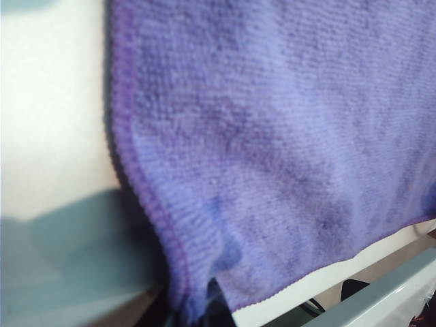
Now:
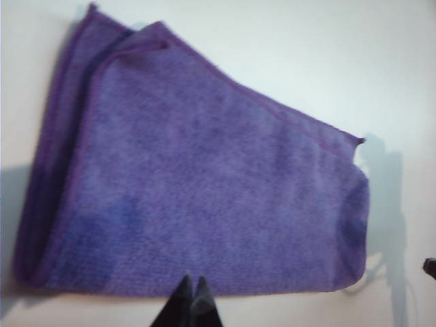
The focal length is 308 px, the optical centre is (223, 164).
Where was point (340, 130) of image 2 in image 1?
out of view
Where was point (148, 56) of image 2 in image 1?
out of view
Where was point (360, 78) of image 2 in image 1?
out of view
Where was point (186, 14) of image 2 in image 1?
out of view
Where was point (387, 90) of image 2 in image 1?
out of view
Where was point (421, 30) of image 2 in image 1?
out of view
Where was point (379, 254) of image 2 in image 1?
out of view
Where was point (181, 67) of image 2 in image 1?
out of view
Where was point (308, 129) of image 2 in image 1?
out of view
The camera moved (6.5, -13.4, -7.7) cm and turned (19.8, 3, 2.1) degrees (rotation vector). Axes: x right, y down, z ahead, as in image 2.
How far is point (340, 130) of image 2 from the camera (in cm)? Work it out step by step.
Match in image 1: out of view, so can't triangulate
Depth by eye ≈ 31.7 cm
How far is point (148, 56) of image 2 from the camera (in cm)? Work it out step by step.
Match in image 1: out of view, so can't triangulate
Depth by eye ≈ 16.1 cm
